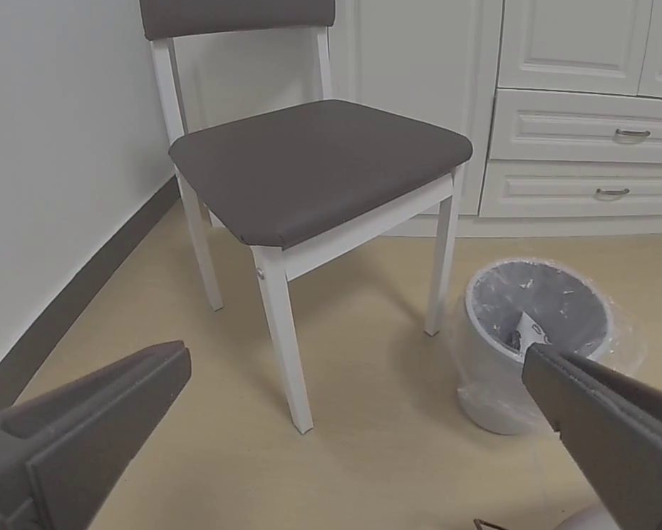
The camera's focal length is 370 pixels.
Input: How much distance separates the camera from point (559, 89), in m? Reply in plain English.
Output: Point (559, 89) is at a depth of 0.720 m.
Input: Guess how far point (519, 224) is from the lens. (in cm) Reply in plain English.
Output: The range from the camera to point (519, 224) is 99.5 cm.
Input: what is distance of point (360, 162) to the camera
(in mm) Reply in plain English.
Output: The camera is separated from point (360, 162) by 470 mm.
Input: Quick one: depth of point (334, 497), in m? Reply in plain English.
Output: The estimated depth of point (334, 497) from the camera is 0.558 m.
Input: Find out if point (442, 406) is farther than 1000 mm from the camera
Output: no
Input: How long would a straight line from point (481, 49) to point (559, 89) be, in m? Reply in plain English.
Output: The distance of point (481, 49) from point (559, 89) is about 0.226 m.
